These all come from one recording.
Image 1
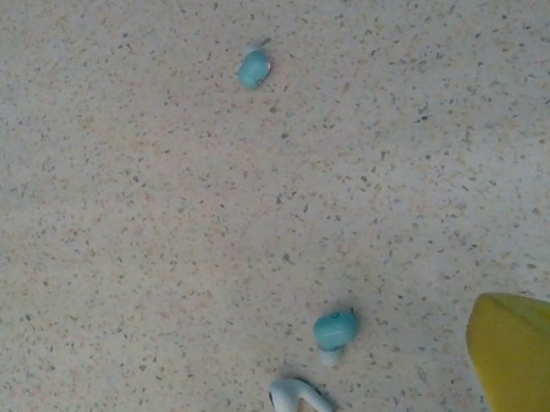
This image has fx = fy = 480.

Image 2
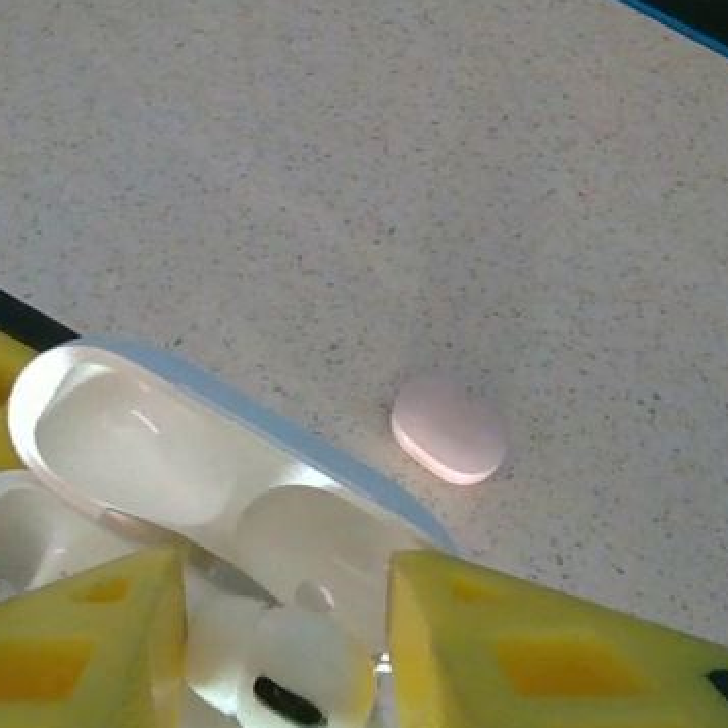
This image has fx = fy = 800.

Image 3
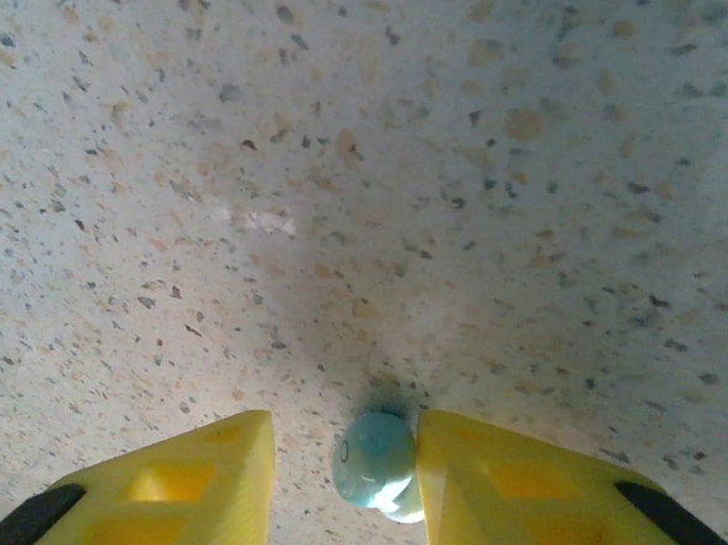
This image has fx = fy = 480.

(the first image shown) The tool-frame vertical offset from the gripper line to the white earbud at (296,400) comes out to 145 millimeters down.
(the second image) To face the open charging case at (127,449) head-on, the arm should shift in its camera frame up.
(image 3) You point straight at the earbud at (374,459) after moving 6 millimeters to the right and 3 millimeters down.
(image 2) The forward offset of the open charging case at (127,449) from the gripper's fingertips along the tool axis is 9 millimeters.
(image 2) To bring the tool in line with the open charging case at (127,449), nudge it left.
